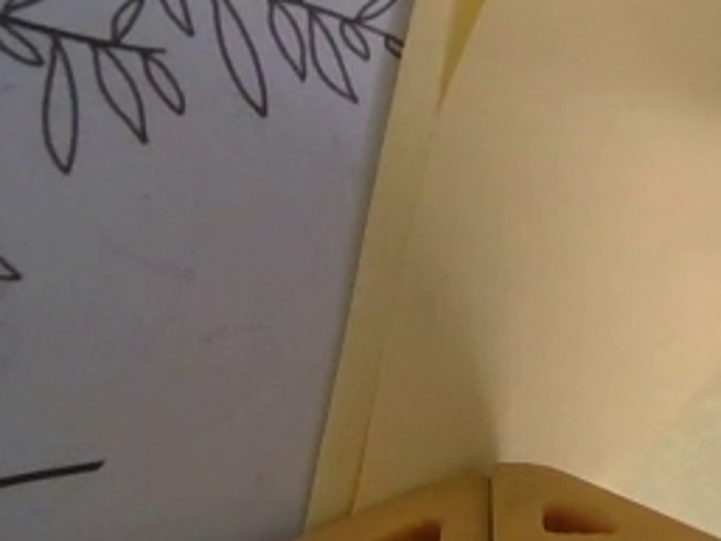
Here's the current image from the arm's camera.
Query: How far does the spot at (192,4) lie from the point of view of this shot?
Result: 0.063 m
Query: Could you work out the distance between the spot at (54,217) and the spot at (554,144)?
Result: 0.037 m
Query: camera to the spot at (559,298) distance pls
Result: 0.090 m
Query: depth of the spot at (363,147)
Result: 0.074 m
Query: Report the point-to-point distance between the spot at (192,4) and the spot at (217,71).
Result: 0.004 m
Query: For this image, determine the depth of the spot at (54,217).
Result: 0.064 m
Query: Has the spot at (217,71) got more than 0.04 m of space between it and the camera? Write 1 for yes and 0 for no.
Result: 1
Query: Please determine how far apart the spot at (363,147) and the spot at (559,298) are.
Result: 0.026 m
